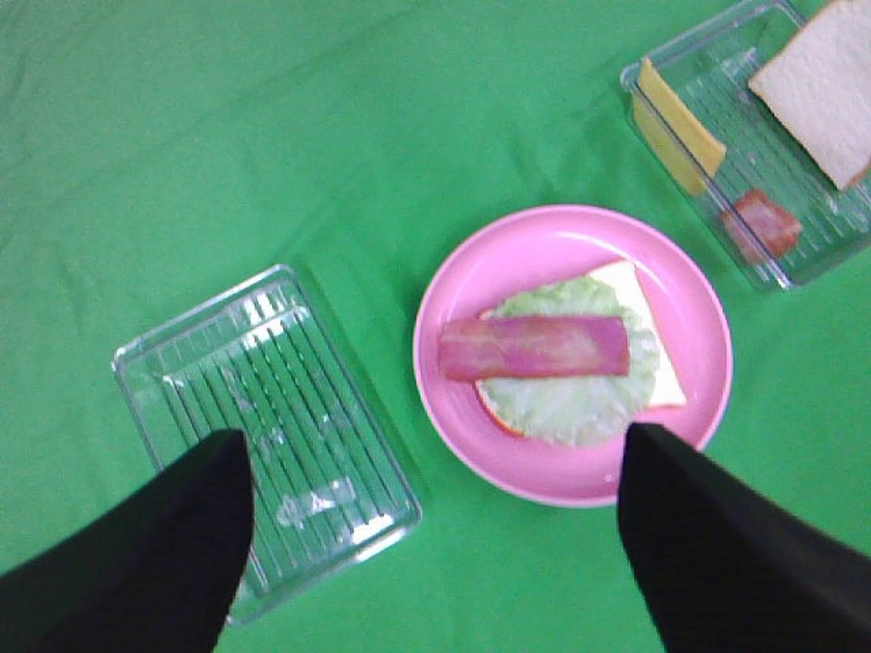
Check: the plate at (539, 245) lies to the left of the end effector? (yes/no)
No.
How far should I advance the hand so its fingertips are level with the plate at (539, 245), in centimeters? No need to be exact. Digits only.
37
